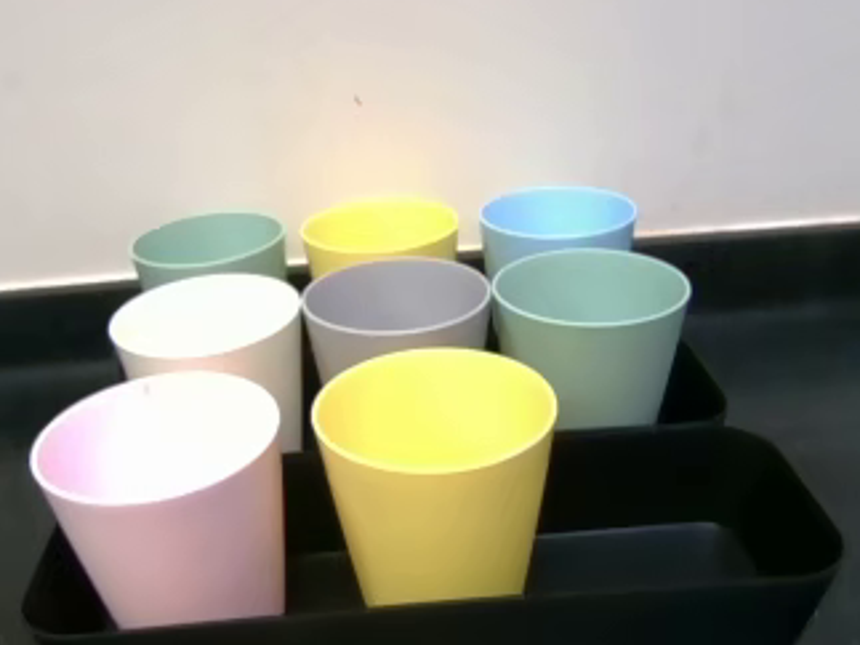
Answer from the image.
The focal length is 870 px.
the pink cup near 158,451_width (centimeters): 6.7
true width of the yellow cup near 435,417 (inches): 2.6
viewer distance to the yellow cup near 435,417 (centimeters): 31.2
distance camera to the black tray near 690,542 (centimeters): 34.3
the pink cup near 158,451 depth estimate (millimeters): 300
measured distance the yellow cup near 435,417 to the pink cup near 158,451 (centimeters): 9.8
